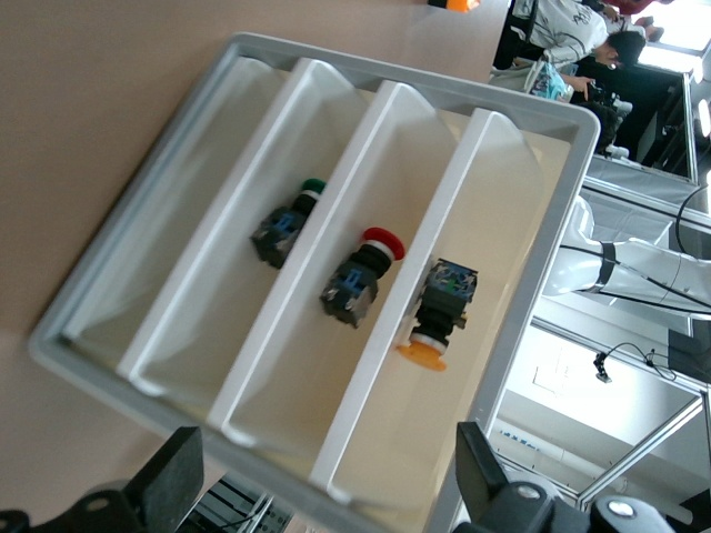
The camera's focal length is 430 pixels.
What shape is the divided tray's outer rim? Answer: Rectangular with rounded corners
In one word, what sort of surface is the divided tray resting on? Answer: Table
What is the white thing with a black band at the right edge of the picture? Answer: A robot arm
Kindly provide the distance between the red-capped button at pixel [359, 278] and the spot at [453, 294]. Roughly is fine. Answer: 75 millimetres
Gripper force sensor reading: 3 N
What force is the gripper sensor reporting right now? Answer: The gripper force sensor is reporting 3 N.
